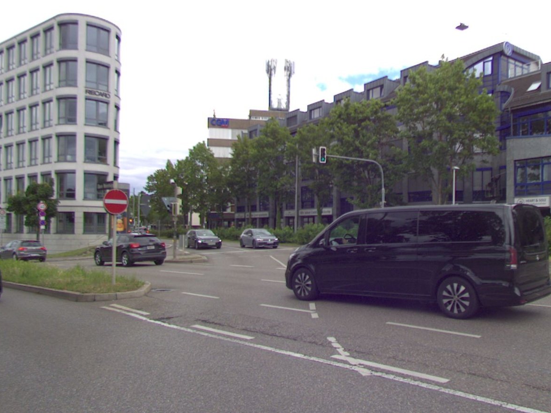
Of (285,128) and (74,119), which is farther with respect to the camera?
(285,128)

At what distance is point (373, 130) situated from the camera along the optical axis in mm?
41359

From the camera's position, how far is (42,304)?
35.6 ft

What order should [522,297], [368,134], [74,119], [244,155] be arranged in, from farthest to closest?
[244,155], [74,119], [368,134], [522,297]

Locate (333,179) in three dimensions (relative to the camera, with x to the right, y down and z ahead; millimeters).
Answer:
(6067, -2745, 48205)

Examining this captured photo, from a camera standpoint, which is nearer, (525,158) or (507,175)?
(525,158)

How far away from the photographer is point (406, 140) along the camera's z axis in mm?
36450

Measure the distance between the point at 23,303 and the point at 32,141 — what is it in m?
43.8

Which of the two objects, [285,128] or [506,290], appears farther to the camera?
[285,128]

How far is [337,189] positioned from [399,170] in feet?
50.6

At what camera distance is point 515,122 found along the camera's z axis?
35.1 meters

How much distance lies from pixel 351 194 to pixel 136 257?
26.0 metres

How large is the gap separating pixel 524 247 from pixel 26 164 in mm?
52743

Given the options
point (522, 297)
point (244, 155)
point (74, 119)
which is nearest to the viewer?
point (522, 297)

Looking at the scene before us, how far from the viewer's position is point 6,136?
5444 cm

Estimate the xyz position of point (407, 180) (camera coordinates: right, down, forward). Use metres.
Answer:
(12.69, -2.44, 44.16)

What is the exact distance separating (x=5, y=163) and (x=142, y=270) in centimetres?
4144

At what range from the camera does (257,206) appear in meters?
70.3

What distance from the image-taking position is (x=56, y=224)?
1843 inches

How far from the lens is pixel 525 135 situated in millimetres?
40324

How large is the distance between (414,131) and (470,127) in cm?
485

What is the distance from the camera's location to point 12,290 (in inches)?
541

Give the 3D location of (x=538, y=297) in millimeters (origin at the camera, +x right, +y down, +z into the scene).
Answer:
(3723, 1243, 6236)
